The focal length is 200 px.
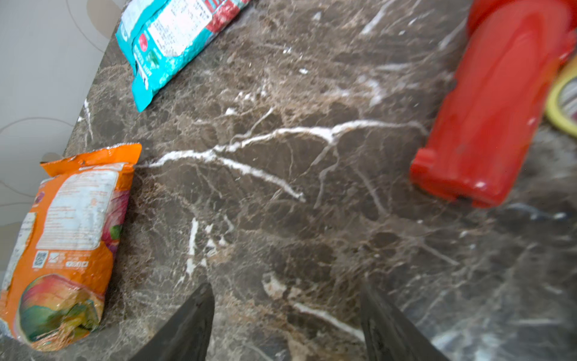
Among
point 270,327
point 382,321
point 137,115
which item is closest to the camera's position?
point 382,321

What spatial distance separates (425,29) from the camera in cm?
13.9

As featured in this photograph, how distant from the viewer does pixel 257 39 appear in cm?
18.7

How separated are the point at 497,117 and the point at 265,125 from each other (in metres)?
0.13

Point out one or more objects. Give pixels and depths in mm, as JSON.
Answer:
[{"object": "red flashlight", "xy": [493, 109], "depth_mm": 86}]

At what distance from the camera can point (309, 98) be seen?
156 mm

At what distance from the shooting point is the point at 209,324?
0.298 feet

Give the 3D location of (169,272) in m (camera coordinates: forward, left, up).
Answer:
(0.157, 0.090, -0.067)

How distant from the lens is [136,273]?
16.7cm

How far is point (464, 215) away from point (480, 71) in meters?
0.07

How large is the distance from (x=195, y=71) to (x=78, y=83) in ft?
0.80

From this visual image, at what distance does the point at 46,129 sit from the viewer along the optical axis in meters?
0.28

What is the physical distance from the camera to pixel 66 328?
14.4cm

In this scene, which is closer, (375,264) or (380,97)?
(375,264)

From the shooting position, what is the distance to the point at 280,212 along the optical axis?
14.1cm

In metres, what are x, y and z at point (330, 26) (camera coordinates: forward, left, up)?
(0.165, -0.036, 0.118)

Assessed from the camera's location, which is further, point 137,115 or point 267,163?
point 137,115

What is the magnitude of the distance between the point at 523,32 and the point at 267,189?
0.15 m
